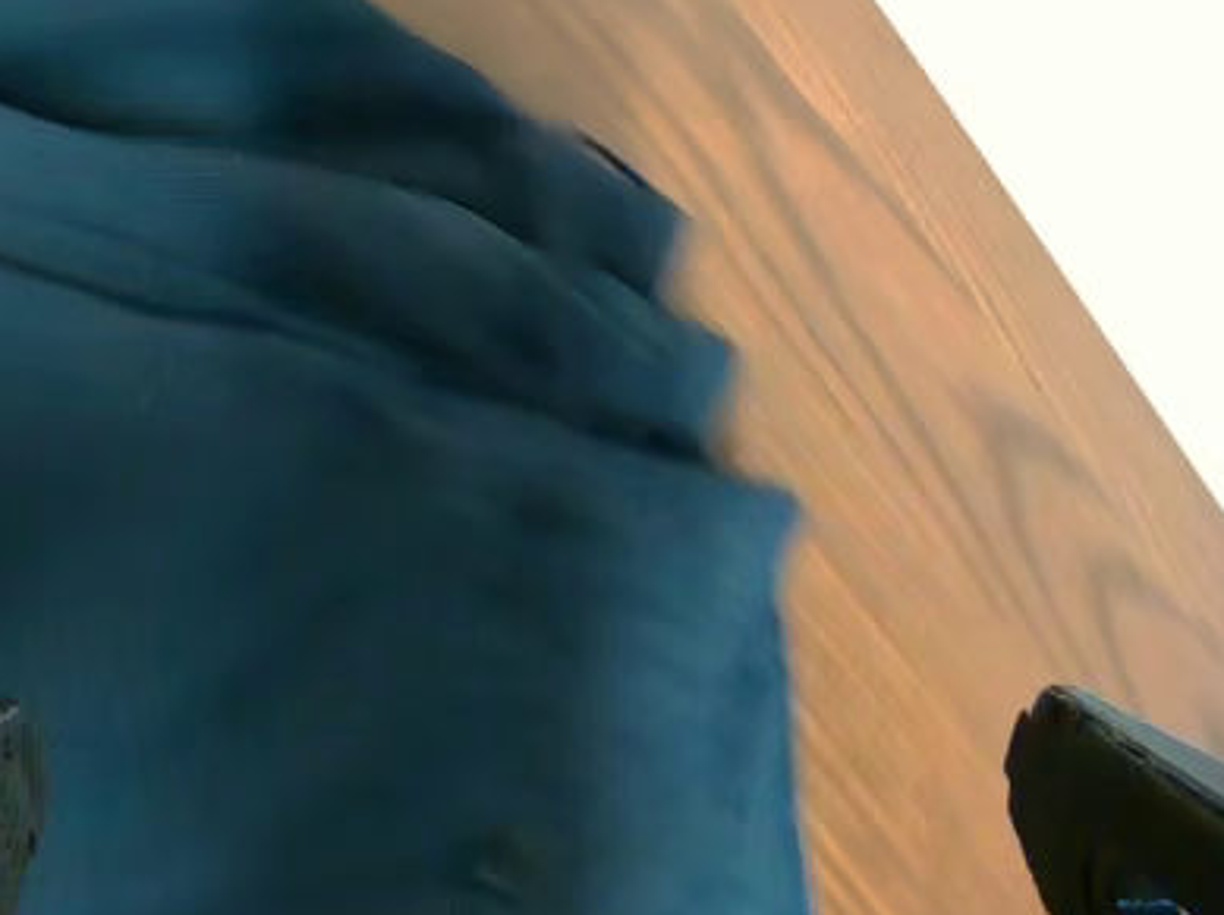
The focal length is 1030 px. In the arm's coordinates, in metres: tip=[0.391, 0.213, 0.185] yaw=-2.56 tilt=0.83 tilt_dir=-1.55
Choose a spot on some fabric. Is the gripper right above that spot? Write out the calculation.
Fabric: at (127, 385)
Going straight down, the gripper lands at: (162, 663)
Gap right in the picture ≈ -0.013 m
Gap up in the picture ≈ 0.065 m
Picture right, in the arm's axes = (cos(yaw), sin(yaw)) = (cos(-2.56), sin(-2.56)) = (-0.836, -0.549)
Picture up, in the arm's axes = (-sin(yaw), cos(yaw)) = (0.549, -0.836)
Move = gap right × picture right + gap up × picture up = -0.013 × (-0.836, -0.549) + 0.065 × (0.549, -0.836) = (0.047, -0.047) m
Goal = tip + move = (0.391, 0.213) + (0.047, -0.047) = (0.438, 0.166) m
Length of the move = √(0.047² + (-0.047)²) = 0.066 m
Lined up (within 0.02 m)? 0.066 ≥ 0.02, so no
